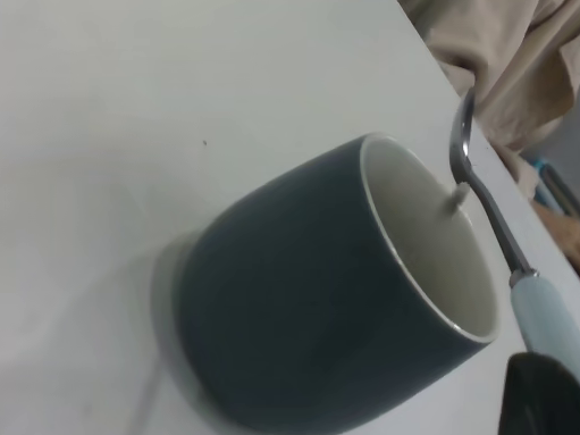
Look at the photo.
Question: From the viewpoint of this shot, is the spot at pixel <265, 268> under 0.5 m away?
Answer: yes

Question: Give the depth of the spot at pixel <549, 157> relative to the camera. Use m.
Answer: about 1.413 m

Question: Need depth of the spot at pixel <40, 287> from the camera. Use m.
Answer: about 0.219 m

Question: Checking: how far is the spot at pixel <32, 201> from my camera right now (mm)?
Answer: about 235 mm

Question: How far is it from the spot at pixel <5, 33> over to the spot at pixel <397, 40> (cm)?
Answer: about 46.7 cm

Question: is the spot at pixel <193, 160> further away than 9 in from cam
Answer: yes

